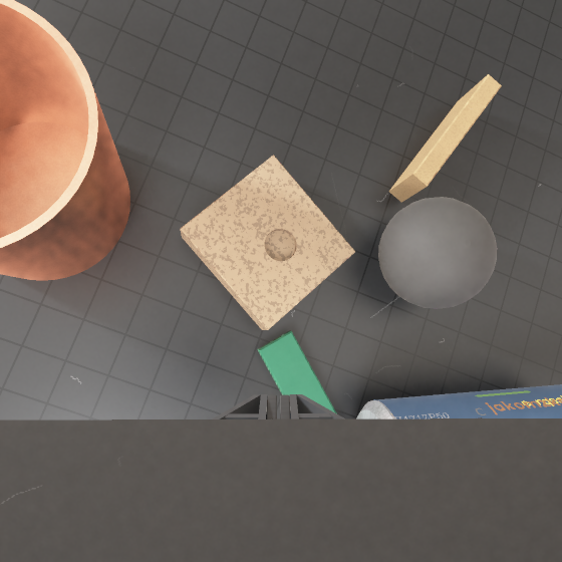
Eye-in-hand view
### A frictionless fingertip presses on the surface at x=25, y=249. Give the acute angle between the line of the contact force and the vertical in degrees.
88

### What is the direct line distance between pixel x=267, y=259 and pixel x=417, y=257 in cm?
7.1

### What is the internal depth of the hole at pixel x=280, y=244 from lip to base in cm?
0.4

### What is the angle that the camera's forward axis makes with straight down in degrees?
12

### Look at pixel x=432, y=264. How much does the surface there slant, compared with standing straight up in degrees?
53

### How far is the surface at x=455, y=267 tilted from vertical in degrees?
66

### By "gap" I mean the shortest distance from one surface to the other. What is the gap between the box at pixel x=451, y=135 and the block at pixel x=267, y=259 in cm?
4.7

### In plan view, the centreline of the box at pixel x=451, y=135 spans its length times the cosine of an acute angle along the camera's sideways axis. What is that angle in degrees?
52

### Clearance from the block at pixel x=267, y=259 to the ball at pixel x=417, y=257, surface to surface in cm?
1.2

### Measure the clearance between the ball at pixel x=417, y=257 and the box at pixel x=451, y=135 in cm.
0.7

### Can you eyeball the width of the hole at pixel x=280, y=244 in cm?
1.6

